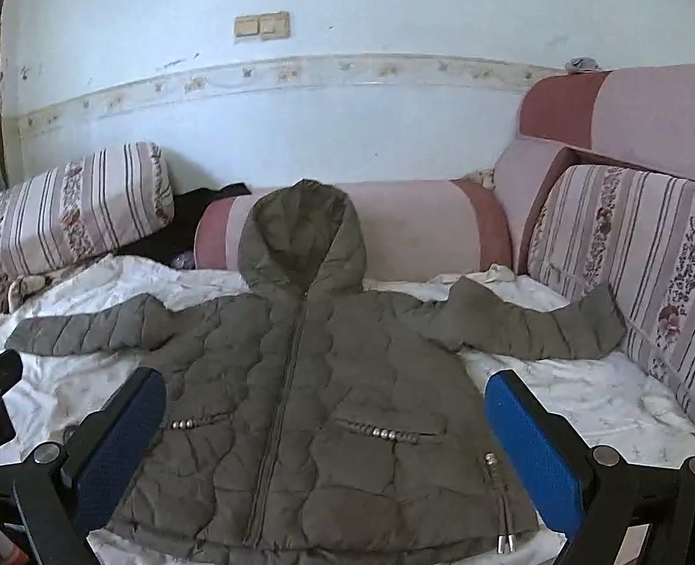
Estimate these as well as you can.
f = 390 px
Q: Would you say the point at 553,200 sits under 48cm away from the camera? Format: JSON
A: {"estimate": false}
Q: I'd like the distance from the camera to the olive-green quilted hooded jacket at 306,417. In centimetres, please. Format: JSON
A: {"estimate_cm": 47.6}
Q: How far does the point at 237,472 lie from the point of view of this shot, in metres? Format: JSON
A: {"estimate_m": 0.373}
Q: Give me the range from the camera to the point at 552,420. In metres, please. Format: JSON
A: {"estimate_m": 0.085}
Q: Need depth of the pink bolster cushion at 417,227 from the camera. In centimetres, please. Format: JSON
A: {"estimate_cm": 93.8}
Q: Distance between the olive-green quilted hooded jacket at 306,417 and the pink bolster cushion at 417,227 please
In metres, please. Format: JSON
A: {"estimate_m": 0.598}
